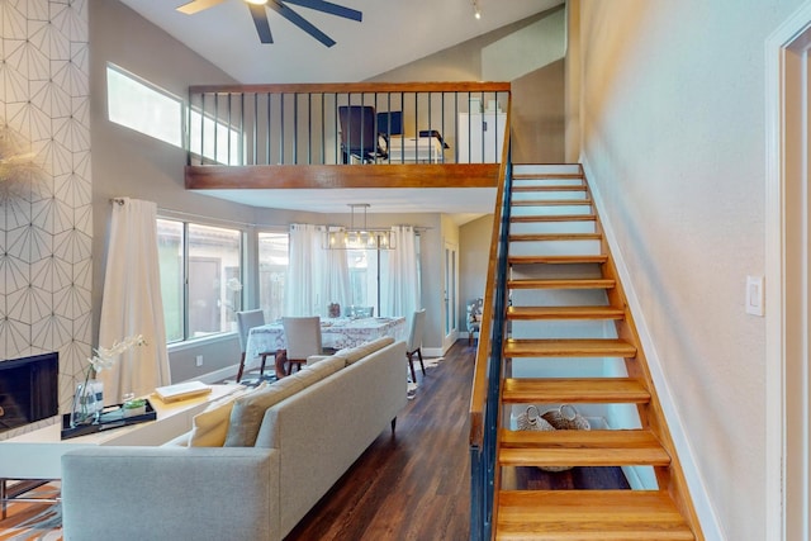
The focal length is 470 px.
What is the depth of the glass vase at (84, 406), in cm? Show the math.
Edges: (93, 379), (83, 424)
Physical size: about 28.2 cm
Size in the image = sqrt((93 - 83)^2 + (424 - 379)^2) = 46 px
Distance = focal length * physical size / size in the image = 470 * 28.2 / 46 = 288.1 cm
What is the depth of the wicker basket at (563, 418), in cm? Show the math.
Edges: (541, 417), (585, 417)
Physical size: about 32.3 cm
Size in the image = 585 - 541 = 44 px
Distance = focal length * physical size / size in the image = 470 * 32.3 / 44 = 345.0 cm
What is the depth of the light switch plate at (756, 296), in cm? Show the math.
Edges: (754, 276), (754, 315)
Physical size: about 13.1 cm
Size in the image = 315 - 276 = 39 px
Distance = focal length * physical size / size in the image = 470 * 13.1 / 39 = 157.9 cm
